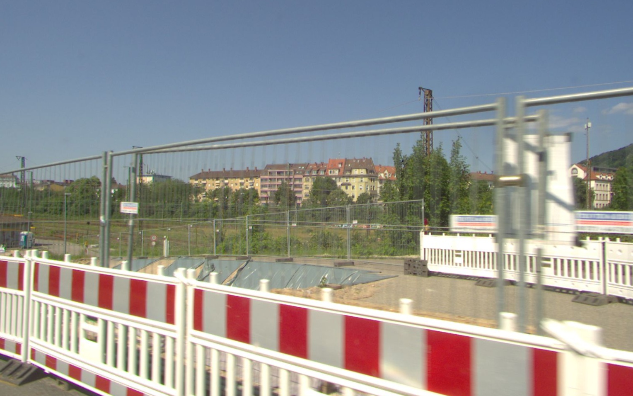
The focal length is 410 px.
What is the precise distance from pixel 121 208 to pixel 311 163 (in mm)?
1917

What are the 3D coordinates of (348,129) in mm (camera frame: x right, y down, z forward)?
(194, -399, 2468)

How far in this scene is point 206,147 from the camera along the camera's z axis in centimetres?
328

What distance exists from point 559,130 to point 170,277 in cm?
2082

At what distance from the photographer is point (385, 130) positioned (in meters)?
2.49

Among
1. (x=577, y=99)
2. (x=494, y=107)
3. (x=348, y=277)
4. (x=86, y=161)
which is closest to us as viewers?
(x=577, y=99)

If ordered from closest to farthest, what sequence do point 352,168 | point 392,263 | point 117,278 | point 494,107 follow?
point 494,107 < point 352,168 < point 392,263 < point 117,278

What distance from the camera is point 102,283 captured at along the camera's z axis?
965 inches

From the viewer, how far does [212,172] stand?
3068 mm

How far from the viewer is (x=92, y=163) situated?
390 cm

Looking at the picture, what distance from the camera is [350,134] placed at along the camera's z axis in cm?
263

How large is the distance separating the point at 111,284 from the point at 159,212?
77.1ft

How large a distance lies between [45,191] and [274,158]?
10.1 ft

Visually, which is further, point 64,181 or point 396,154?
point 396,154

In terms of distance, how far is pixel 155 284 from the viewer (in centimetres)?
2086

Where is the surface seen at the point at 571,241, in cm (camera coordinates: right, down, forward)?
(132, 22, 211)

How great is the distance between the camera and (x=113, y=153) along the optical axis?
3792 millimetres

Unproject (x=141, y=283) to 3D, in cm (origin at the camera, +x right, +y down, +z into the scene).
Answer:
(-958, 448, 2221)

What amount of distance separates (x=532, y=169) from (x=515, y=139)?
0.23 m

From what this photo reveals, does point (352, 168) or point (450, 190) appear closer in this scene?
point (352, 168)

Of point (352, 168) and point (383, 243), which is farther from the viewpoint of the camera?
point (383, 243)

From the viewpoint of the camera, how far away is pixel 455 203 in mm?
17809

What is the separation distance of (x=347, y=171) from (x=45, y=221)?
369cm
